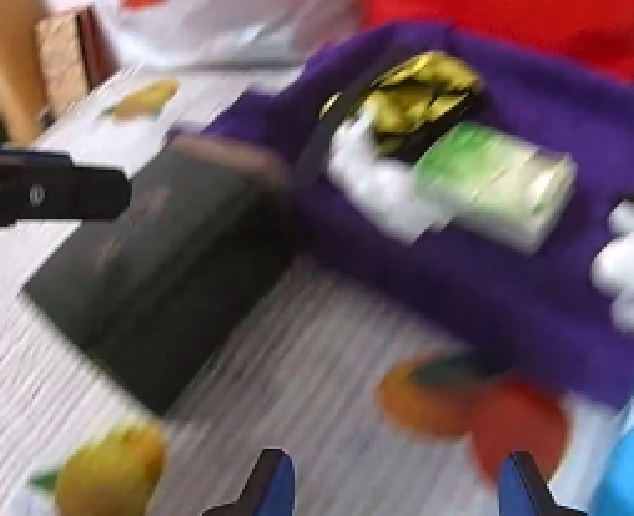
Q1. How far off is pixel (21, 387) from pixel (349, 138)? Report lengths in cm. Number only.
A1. 23.6

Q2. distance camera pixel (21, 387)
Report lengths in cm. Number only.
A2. 25.9

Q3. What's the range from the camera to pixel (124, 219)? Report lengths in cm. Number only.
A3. 22.9

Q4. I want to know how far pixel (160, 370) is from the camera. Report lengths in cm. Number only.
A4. 21.4

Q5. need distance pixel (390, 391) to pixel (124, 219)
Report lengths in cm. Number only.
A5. 14.4

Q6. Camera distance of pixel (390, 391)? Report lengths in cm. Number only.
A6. 21.4

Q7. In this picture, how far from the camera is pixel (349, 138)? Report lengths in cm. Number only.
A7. 29.0

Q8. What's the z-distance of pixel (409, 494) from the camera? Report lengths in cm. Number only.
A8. 18.3

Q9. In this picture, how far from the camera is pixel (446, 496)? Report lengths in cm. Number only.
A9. 17.9

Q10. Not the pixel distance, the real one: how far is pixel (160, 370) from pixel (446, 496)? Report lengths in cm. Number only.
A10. 13.0

